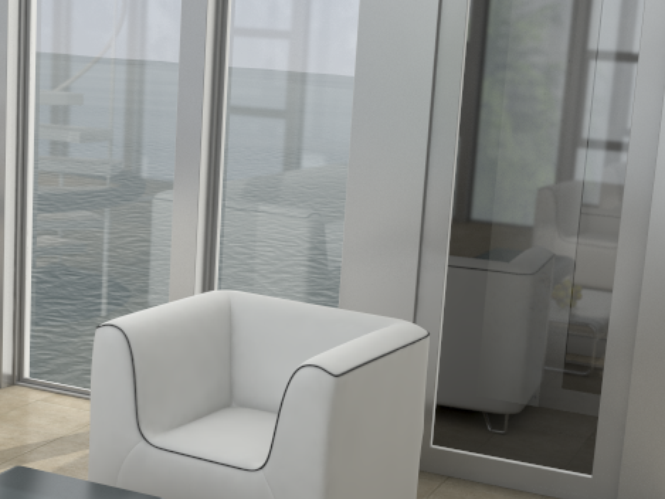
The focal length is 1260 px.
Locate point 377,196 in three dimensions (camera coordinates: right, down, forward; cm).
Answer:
(17, -19, 460)

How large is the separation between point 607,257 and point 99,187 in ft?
6.93

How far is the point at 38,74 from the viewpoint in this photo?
17.2 feet

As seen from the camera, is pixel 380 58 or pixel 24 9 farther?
pixel 24 9

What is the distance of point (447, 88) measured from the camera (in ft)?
14.7

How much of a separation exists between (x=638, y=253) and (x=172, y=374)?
5.38 ft

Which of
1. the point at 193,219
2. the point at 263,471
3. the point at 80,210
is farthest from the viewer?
the point at 80,210

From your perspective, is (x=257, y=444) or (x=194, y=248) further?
(x=194, y=248)

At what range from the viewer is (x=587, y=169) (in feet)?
14.2

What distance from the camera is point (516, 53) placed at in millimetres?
4367

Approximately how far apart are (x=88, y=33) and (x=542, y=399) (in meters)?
2.33

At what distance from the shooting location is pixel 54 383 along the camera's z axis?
5.41 m

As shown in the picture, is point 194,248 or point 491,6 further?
point 194,248

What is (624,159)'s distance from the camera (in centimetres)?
427

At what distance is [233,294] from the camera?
4191 millimetres

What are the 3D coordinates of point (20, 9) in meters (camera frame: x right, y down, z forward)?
(-1.28, -0.99, 5.19)

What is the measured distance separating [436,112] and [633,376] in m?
1.15

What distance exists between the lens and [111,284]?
5.23 meters

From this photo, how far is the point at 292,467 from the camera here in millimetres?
3420

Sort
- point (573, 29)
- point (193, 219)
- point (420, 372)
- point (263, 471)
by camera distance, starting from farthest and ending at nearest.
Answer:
1. point (193, 219)
2. point (573, 29)
3. point (420, 372)
4. point (263, 471)

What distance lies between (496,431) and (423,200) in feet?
2.90

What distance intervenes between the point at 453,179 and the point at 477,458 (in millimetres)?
1027

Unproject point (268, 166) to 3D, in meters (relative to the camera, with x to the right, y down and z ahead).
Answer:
(-0.25, -0.32, 4.88)
